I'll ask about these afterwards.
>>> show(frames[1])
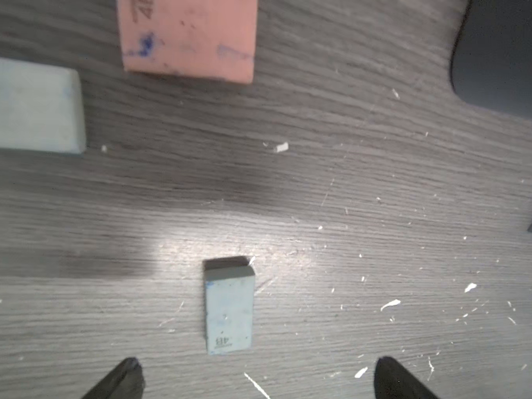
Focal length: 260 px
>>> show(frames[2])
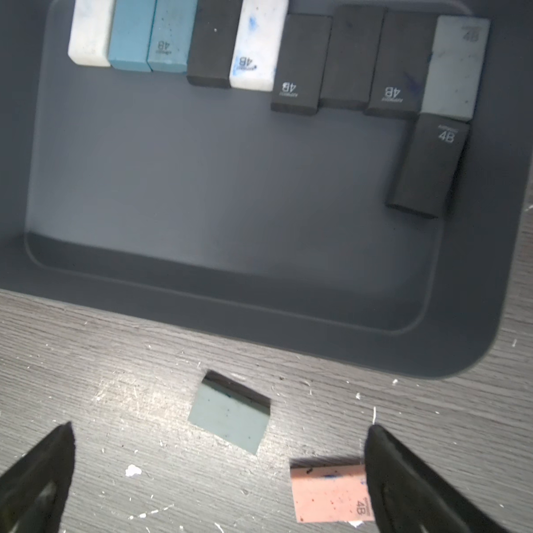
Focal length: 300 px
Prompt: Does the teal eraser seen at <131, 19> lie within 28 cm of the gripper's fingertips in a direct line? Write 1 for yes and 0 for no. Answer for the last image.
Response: 1

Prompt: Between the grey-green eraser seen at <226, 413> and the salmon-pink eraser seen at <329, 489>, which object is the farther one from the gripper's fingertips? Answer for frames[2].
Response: salmon-pink eraser

